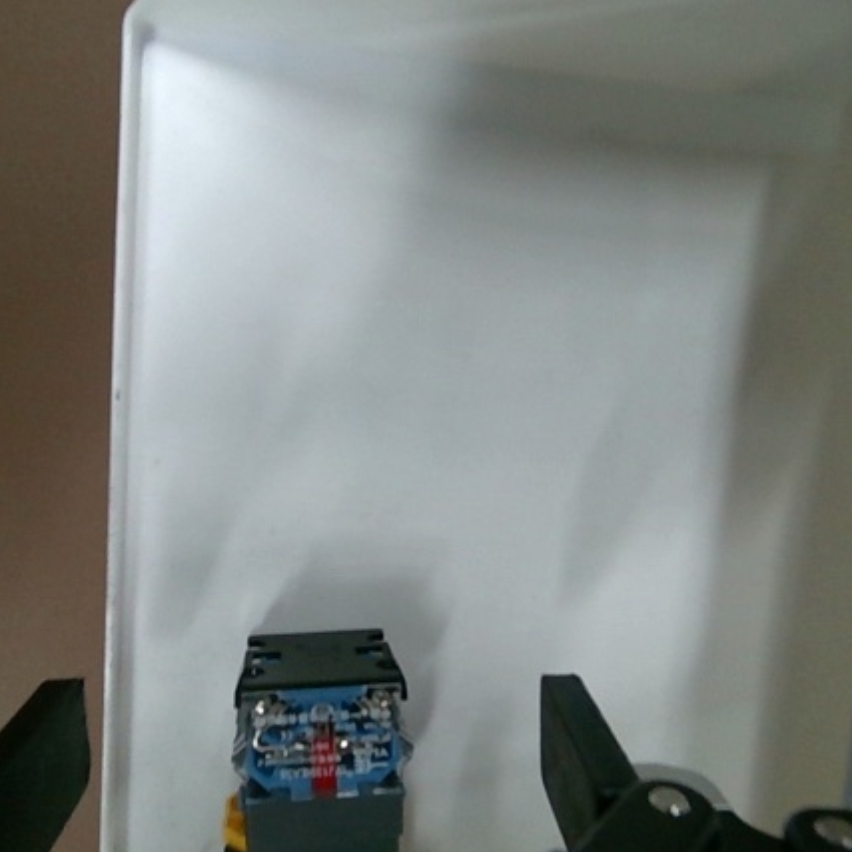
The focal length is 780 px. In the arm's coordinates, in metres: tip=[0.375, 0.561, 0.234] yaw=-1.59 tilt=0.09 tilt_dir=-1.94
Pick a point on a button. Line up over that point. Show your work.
Button: pixel (322, 745)
Where the gripper would land: (313, 689)
Error right in the image ≈ 0.001 m
Error up in the image ≈ -0.008 m
Image right, in the arm's axes = (cos(yaw), sin(yaw)) = (cos(-1.59), sin(-1.59)) = (-0.019, -1.000)
Image up, in the arm's axes = (-sin(yaw), cos(yaw)) = (1.000, -0.019)
Move = error right × image right + error up × image up = 0.001 × (-0.019, -1.000) + (-0.008) × (1.000, -0.019) = (-0.008, -0.001) m
Target = tip + move = (0.375, 0.561) + (-0.008, -0.001) = (0.367, 0.560) m
Length of the move = √((-0.008)² + (-0.001)²) = 0.008 m
Lined up before the move (within 0.02 m)? 0.008 < 0.02, so yes
